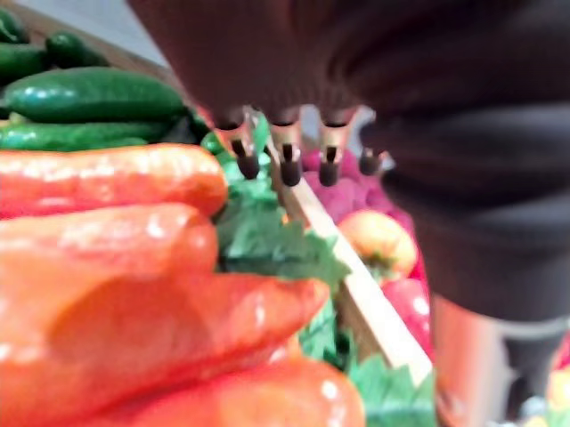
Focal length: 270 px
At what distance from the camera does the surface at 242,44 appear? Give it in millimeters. That's 67 mm.
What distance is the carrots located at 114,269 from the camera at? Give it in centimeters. Maybe 7.0 cm.
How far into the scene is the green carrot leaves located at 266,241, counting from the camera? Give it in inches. Depth: 5.1 in.
